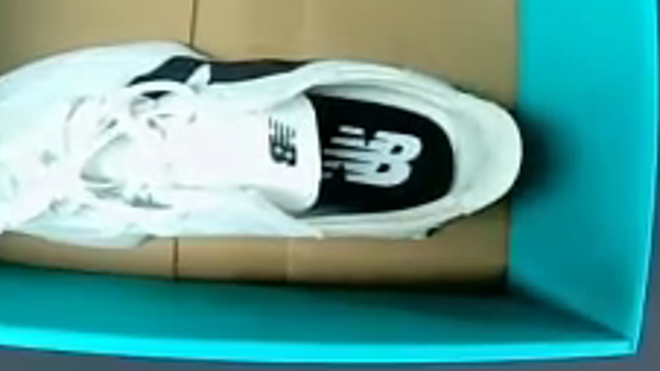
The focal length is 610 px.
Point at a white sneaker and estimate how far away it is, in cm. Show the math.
Pixel: (115, 144)
Opposite edges: (232, 62), (232, 235)
Size in pixels = 235 - 62 = 173 px
Real size ~ 7.9 cm
Depth = focal length * real size / size in pixels = 610 * 7.9 / 173 = 27.9 cm
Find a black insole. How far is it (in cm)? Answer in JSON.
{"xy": [386, 156], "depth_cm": 31.7}
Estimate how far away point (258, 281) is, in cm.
36.0
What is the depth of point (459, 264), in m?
0.38
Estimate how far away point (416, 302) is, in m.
0.34
